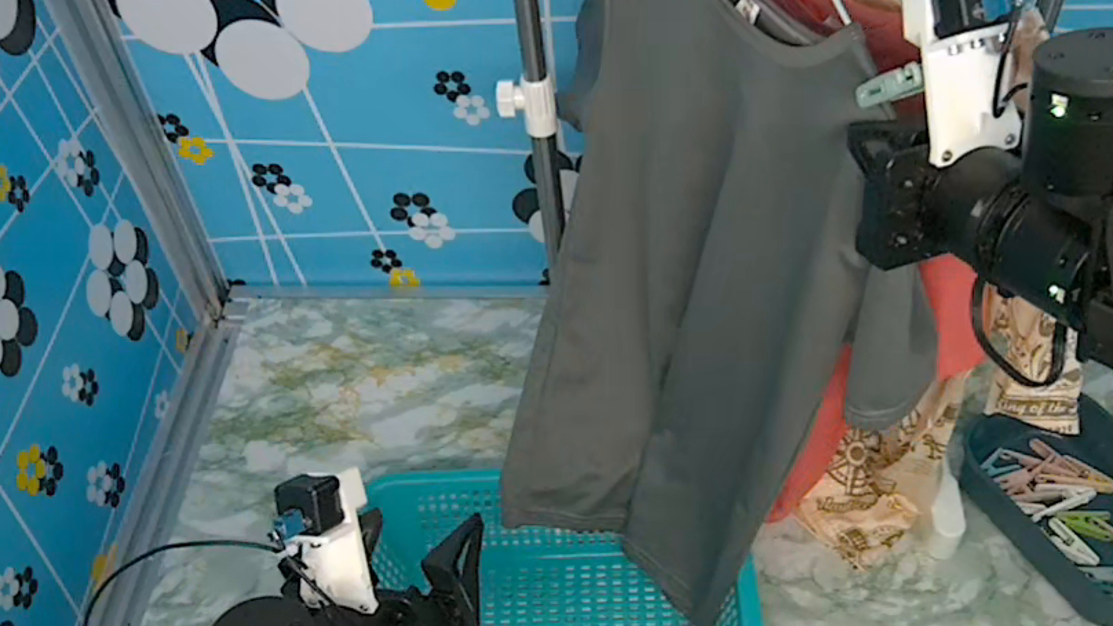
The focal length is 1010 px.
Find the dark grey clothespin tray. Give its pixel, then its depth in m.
(1061, 502), 1.021 m
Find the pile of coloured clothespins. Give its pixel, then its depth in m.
(1050, 490), 1.029 m
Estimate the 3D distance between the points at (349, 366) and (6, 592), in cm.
40.5
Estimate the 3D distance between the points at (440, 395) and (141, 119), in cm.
42.0
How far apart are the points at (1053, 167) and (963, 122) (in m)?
0.096
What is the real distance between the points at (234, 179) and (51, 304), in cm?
25.6
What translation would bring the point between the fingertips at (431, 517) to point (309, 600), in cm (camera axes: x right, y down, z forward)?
-6.6, 4.4, -7.1
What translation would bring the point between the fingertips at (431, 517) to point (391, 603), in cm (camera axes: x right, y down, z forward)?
-0.5, 4.0, -10.1
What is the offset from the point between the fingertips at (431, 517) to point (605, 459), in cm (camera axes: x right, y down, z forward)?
11.9, -2.6, 21.2
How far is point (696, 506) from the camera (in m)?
0.899
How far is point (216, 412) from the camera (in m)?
1.128
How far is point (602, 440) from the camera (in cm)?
92.6
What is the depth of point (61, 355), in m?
0.965
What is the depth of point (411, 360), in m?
1.166
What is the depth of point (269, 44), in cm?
101.5
